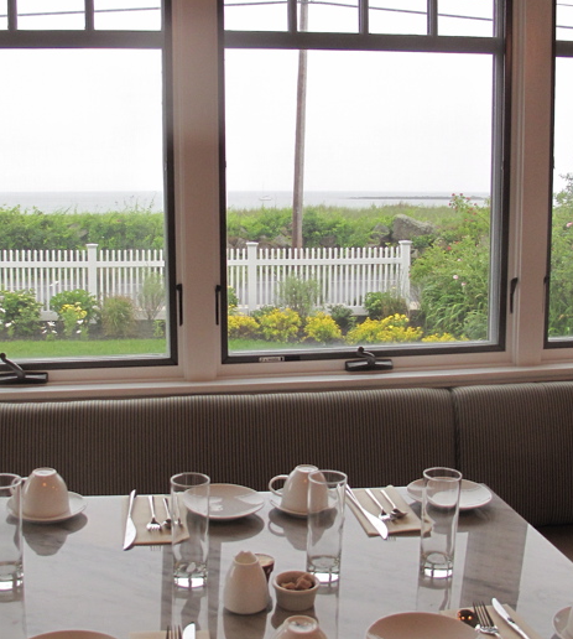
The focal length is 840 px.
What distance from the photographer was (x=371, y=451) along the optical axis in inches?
113

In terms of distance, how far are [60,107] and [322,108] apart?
99 cm

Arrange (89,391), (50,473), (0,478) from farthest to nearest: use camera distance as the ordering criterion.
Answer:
(89,391) → (50,473) → (0,478)

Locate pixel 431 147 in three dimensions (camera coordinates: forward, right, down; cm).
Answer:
(339, 58, -68)

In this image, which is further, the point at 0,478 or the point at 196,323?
the point at 196,323

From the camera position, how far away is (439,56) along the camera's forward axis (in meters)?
3.35

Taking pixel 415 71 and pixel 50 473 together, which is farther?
pixel 415 71

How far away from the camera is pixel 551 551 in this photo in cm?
182

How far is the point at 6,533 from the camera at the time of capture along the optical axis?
1.54m

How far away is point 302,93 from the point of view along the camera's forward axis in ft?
10.7

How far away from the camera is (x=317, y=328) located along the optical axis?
334cm

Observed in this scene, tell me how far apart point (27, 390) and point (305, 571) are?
162 cm

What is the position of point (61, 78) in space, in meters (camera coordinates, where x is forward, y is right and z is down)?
(3.09, -0.82, -0.88)

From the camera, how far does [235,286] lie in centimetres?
323

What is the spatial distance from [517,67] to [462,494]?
193cm

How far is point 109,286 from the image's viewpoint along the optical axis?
3.17 m

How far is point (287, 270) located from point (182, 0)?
3.44ft

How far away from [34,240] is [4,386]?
55 cm

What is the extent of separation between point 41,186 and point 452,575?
2.16 meters

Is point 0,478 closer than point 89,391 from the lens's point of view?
Yes

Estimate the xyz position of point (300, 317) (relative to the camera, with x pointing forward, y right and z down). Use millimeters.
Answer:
(3322, 53, -7)

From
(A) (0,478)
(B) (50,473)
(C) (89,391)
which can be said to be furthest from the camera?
(C) (89,391)

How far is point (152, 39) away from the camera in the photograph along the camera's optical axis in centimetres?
309
